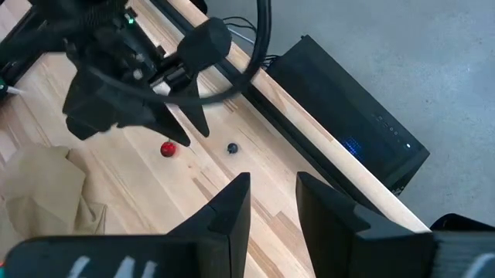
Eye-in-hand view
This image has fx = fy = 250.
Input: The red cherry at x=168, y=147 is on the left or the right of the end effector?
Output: left
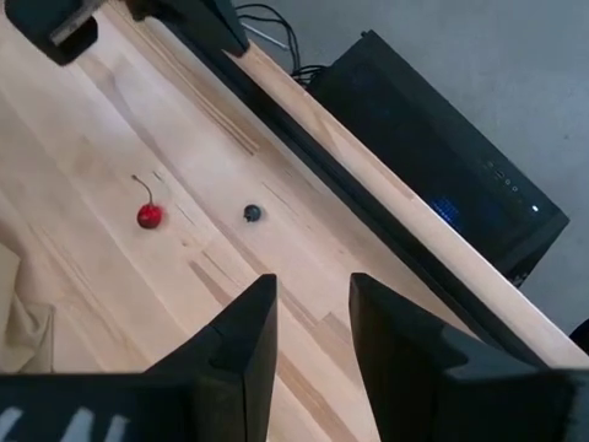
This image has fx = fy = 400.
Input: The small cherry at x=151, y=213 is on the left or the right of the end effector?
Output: left
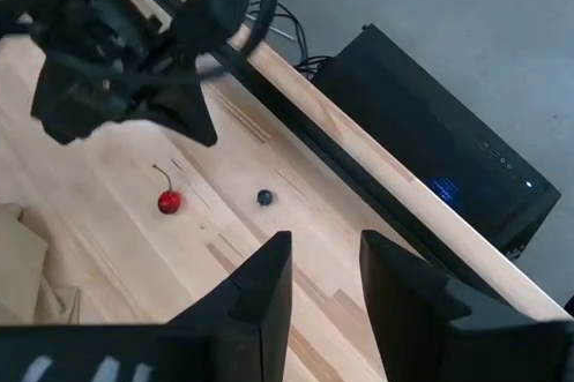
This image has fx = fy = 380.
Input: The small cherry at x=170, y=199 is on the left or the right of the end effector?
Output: left
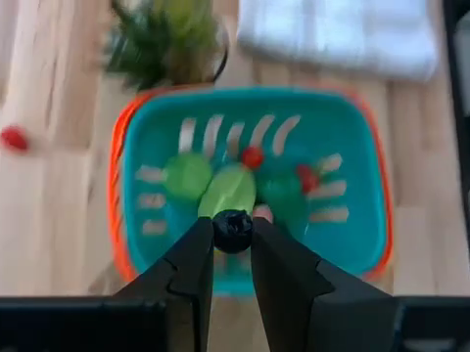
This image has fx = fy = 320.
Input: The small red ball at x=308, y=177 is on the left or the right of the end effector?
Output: right
